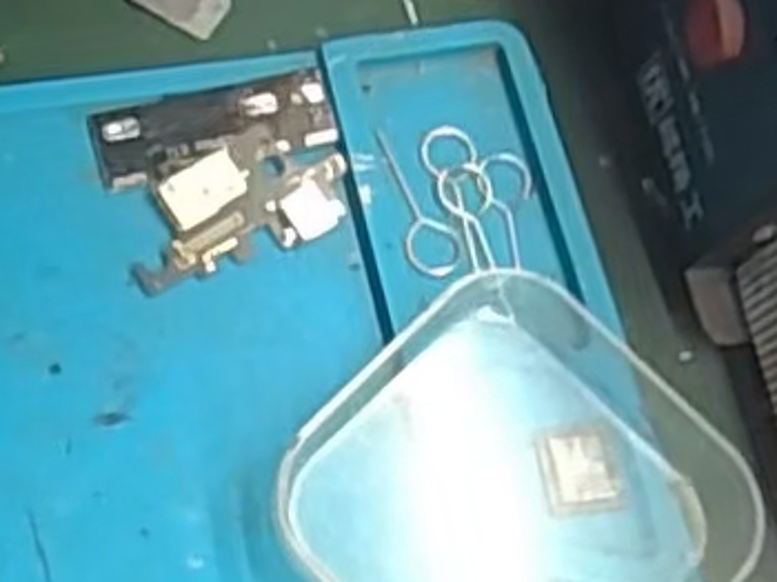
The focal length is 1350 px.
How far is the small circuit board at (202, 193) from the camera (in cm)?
24.2
